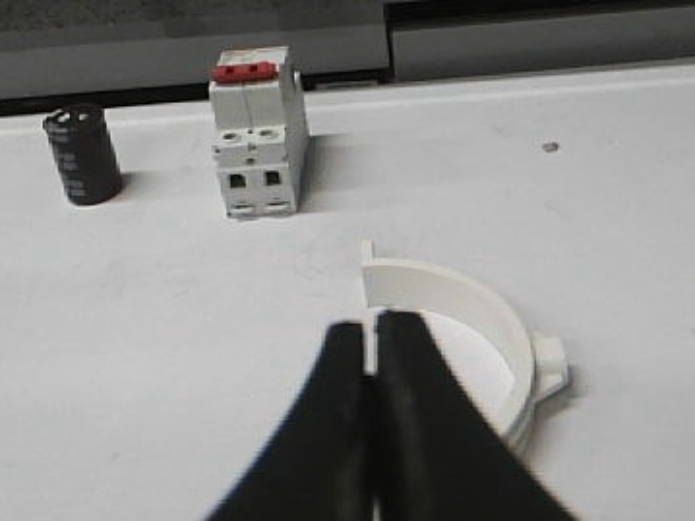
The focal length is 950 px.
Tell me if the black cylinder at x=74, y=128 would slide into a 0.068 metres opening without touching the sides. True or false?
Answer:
True
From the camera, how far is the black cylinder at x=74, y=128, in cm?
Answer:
48.2 centimetres
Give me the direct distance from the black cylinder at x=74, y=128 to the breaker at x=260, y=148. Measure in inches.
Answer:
4.0 inches
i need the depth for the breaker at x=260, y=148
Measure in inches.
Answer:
17.9 inches
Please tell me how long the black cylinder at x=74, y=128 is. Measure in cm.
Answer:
5.0 centimetres
